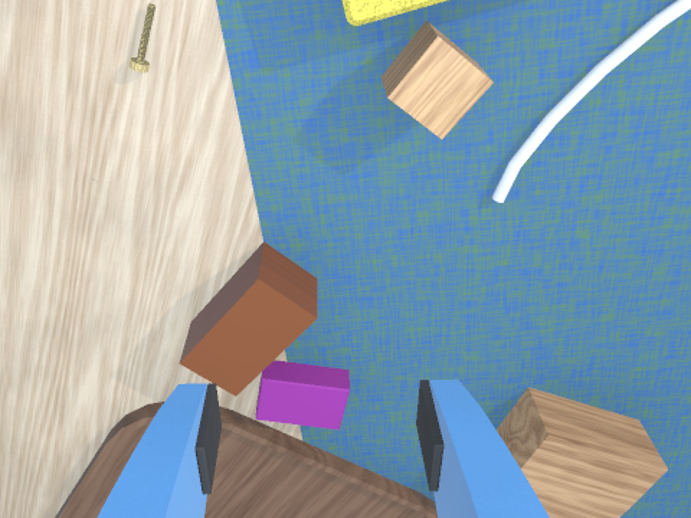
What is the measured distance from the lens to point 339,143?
25.5 cm

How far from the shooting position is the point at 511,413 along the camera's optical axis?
1.105 ft

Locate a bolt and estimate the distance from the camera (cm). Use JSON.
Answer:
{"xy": [140, 61], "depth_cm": 22.9}

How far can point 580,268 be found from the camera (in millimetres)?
292

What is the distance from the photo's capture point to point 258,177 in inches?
10.28

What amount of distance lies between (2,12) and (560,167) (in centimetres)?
22.7

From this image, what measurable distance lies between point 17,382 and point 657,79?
0.329 m

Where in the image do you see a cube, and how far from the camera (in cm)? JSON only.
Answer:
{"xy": [435, 81], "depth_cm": 21.7}

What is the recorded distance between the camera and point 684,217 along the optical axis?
0.280 meters

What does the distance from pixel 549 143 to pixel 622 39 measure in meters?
0.045

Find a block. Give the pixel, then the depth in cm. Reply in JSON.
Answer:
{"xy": [251, 320], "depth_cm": 26.3}

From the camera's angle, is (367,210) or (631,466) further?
(631,466)

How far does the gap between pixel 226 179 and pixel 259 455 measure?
16.8 cm

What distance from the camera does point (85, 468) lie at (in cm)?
35.4

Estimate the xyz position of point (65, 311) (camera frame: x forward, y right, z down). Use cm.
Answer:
(29.4, -13.6, 2.6)

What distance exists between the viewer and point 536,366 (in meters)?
0.322

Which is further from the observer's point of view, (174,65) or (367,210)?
(367,210)

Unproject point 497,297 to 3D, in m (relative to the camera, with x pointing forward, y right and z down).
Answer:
(0.299, 0.071, 0.018)

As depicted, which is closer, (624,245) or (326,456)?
(624,245)

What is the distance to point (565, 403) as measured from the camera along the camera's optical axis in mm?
330
